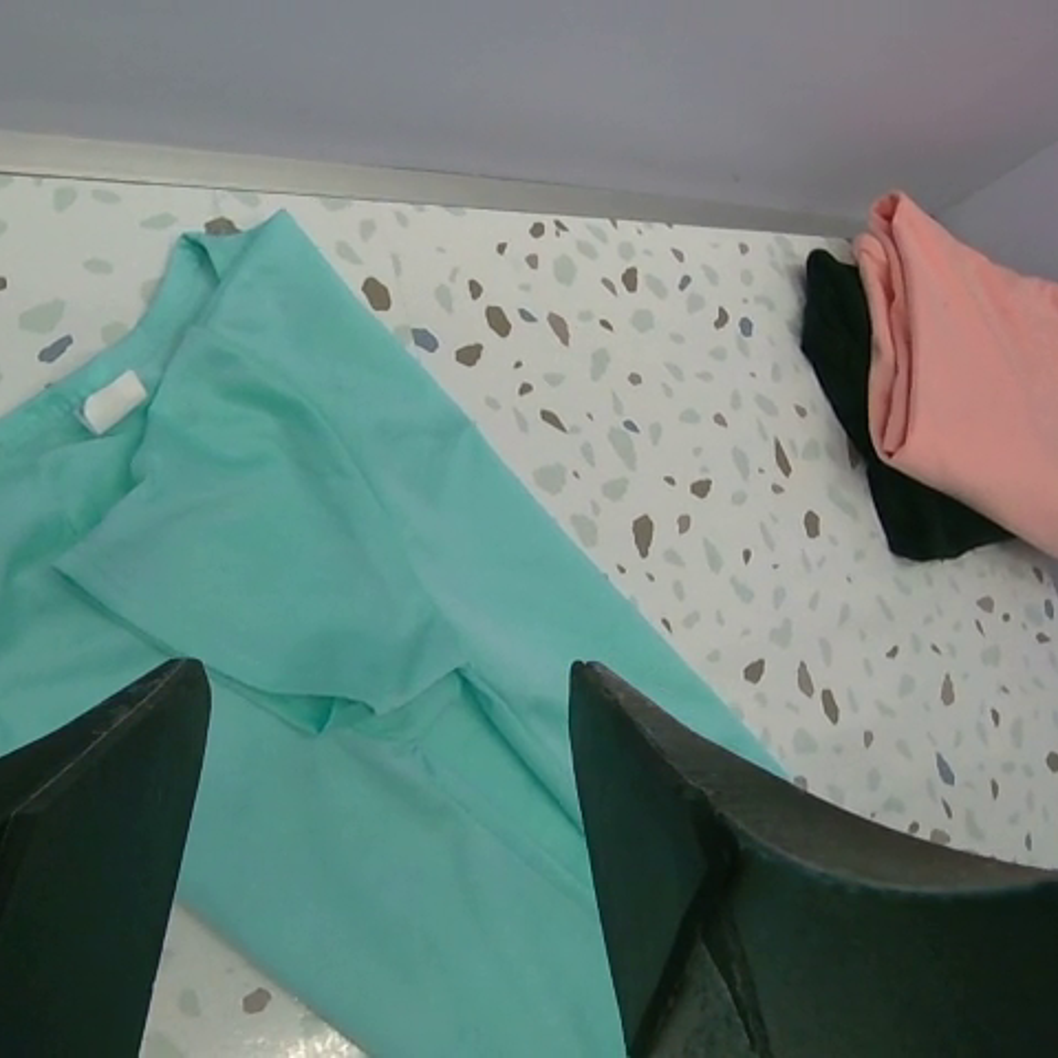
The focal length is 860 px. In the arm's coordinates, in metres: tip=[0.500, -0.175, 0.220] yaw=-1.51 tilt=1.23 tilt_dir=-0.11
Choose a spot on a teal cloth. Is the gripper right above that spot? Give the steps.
Teal cloth: pixel (298, 523)
Spot straight below the gripper: (165, 770)
Gap right in the picture ≈ 0.045 m
Gap up in the picture ≈ 0.105 m
Picture right, in the arm's axes = (cos(yaw), sin(yaw)) = (cos(-1.51), sin(-1.51)) = (0.061, -0.998)
Picture up, in the arm's axes = (-sin(yaw), cos(yaw)) = (0.998, 0.061)
Move = gap right * picture right + gap up * picture up = 0.045 * (0.061, -0.998) + 0.105 * (0.998, 0.061) = (0.108, -0.039) m
Goal = tip + move = (0.500, -0.175) + (0.108, -0.039) = (0.608, -0.214) m
Distance to move = sqrt(0.108^2 + (-0.039)^2) = 0.115 m
Lined up (within 0.02 m)? 0.115 >= 0.02, so no
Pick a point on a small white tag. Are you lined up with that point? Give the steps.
Small white tag: pixel (113, 402)
Spot straight below the gripper: (165, 770)
Gap right in the picture ≈ -0.036 m
Gap up in the picture ≈ 0.142 m
Picture right, in the arm's axes = (cos(yaw), sin(yaw)) = (cos(-1.51), sin(-1.51)) = (0.061, -0.998)
Picture up, in the arm's axes = (-sin(yaw), cos(yaw)) = (0.998, 0.061)
Move = gap right * picture right + gap up * picture up = -0.036 * (0.061, -0.998) + 0.142 * (0.998, 0.061) = (0.140, 0.045) m
Goal = tip + move = (0.500, -0.175) + (0.140, 0.045) = (0.640, -0.130) m
Distance to move = sqrt(0.140^2 + 0.045^2) = 0.147 m
Lined up (within 0.02 m)? 0.147 >= 0.02, so no
